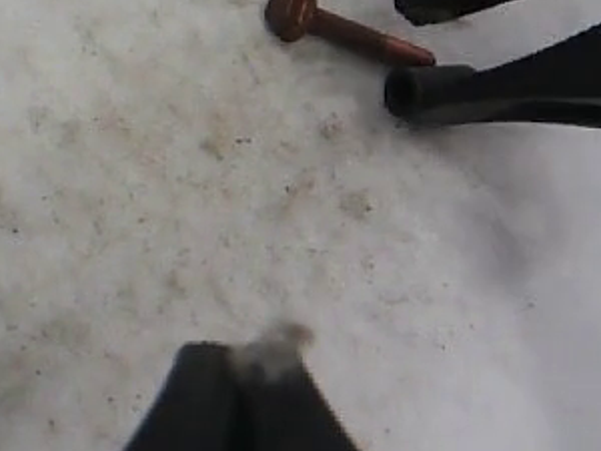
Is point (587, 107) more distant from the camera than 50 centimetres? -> No
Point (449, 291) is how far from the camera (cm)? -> Approximately 34.3 centimetres
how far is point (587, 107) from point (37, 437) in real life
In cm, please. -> Approximately 18.4 centimetres
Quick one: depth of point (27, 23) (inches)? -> Approximately 11.0 inches
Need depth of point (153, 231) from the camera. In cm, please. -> Approximately 28.2 centimetres
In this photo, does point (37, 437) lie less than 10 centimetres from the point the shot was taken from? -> No
